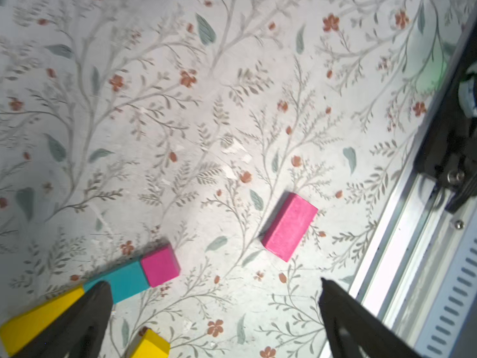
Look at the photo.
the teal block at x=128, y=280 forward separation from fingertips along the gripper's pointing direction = 8.4 centimeters
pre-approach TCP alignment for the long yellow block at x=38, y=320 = Left 17.7 centimeters, down 13.8 centimeters
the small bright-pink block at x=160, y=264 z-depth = 21.7 centimeters
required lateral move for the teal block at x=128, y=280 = Left
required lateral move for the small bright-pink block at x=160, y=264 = Left
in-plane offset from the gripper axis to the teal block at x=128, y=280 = Left 8.5 centimeters, down 10.4 centimeters
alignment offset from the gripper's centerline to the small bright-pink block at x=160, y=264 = Left 5.3 centimeters, down 9.0 centimeters
